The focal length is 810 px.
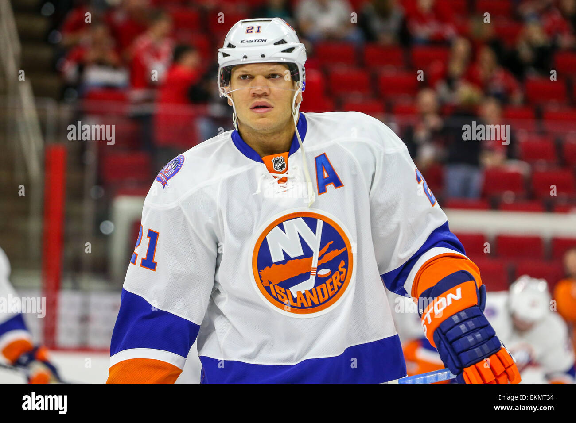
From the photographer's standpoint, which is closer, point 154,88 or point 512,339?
point 512,339

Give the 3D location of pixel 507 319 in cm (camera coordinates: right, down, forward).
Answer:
(123, 60, 456)

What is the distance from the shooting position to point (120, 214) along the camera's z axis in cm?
489

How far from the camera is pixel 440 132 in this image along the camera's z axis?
5.60 metres

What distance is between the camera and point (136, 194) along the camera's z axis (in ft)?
16.2

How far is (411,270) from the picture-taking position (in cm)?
216

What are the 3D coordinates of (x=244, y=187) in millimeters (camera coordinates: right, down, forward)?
(-113, -62, 2135)

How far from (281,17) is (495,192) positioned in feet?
8.47

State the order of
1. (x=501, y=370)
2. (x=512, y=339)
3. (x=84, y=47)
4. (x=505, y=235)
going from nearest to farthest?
(x=501, y=370)
(x=512, y=339)
(x=505, y=235)
(x=84, y=47)

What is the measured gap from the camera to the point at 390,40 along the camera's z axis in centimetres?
800

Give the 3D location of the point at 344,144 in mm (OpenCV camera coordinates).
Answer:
(150, -178, 2178)

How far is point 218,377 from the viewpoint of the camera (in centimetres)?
215

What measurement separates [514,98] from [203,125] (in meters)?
3.69

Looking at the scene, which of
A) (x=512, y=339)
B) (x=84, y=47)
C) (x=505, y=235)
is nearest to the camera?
(x=512, y=339)

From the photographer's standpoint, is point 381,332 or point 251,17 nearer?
point 381,332

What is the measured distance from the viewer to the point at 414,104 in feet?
23.5

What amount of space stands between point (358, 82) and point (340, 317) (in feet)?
18.3

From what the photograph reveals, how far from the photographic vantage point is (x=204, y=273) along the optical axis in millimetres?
2145

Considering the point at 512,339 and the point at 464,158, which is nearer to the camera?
the point at 512,339

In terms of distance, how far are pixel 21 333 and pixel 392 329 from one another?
76.7 inches

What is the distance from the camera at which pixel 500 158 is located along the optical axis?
5.77m

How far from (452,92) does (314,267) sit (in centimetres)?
544

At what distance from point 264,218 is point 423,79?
5.87 m
